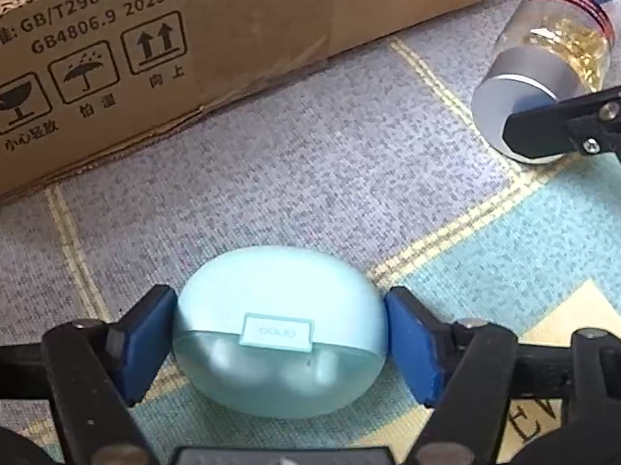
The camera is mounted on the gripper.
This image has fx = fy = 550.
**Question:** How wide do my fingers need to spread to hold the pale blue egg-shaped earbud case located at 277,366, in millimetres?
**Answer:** 53

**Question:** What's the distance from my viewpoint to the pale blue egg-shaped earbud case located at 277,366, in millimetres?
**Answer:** 126

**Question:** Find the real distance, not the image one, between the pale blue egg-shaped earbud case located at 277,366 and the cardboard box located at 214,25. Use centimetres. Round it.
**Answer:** 11

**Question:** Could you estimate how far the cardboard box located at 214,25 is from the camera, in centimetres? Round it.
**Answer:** 18

